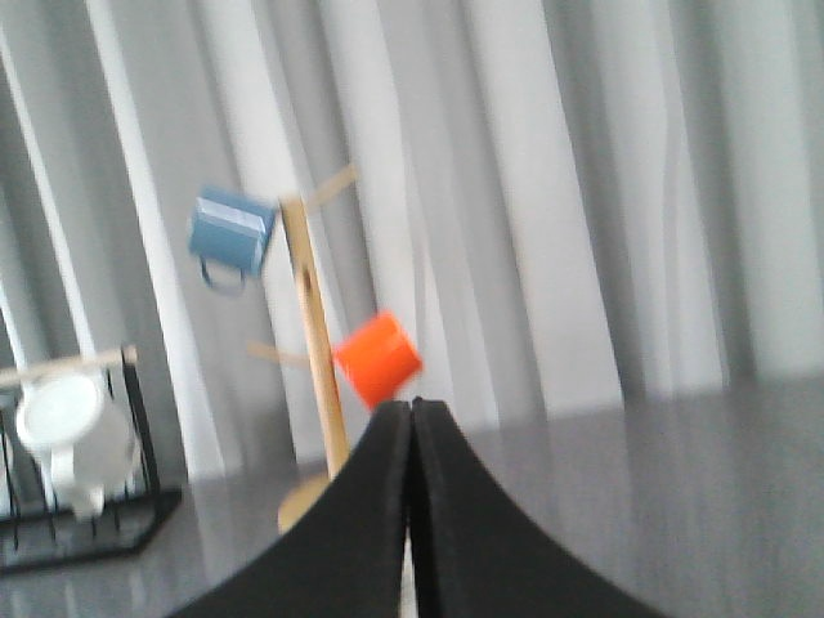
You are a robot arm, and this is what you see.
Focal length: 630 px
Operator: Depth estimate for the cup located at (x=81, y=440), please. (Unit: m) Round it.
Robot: around 0.56 metres
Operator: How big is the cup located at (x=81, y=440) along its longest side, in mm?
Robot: around 122 millimetres
